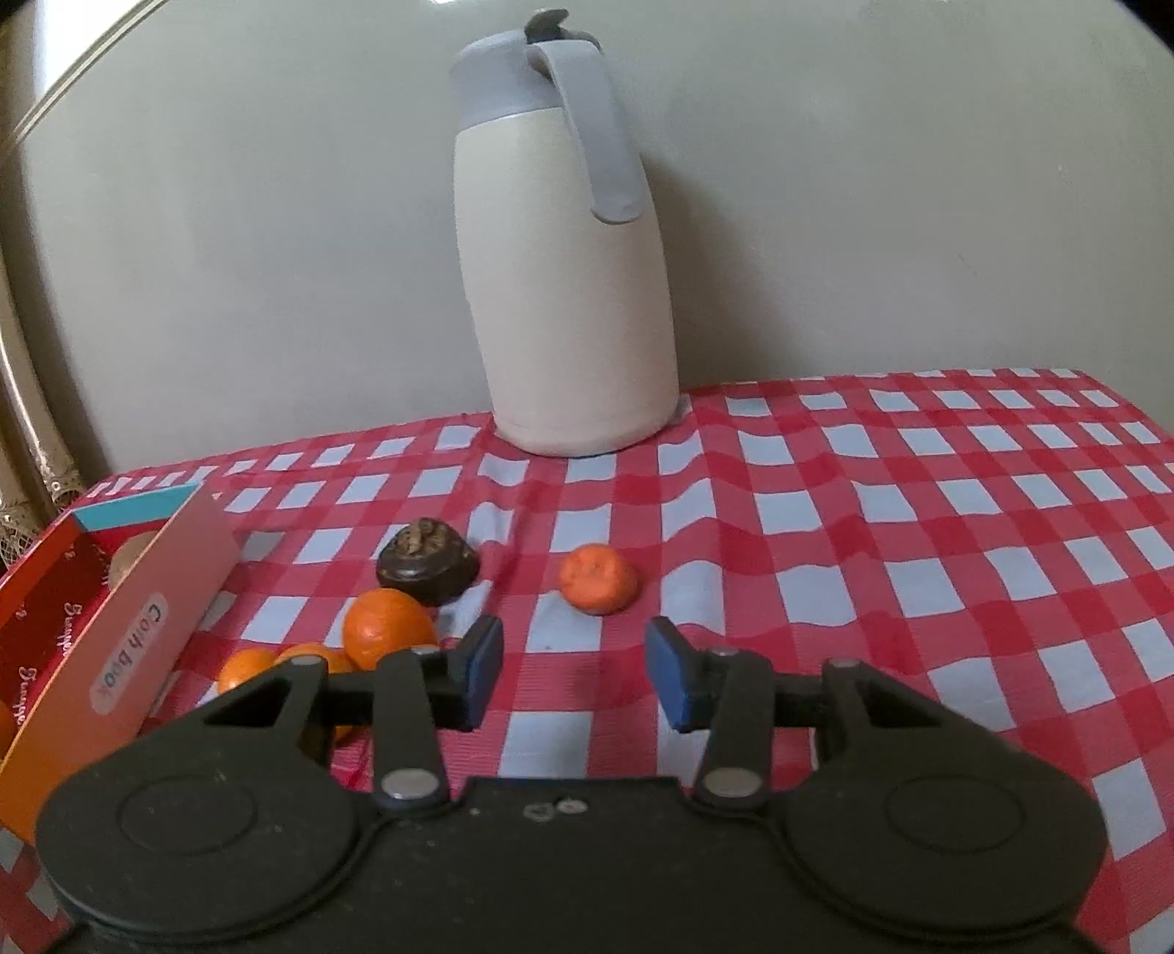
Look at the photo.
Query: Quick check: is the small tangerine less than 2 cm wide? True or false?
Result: False.
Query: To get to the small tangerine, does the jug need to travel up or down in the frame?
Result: Down.
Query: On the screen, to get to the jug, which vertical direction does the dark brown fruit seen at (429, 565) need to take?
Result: Up.
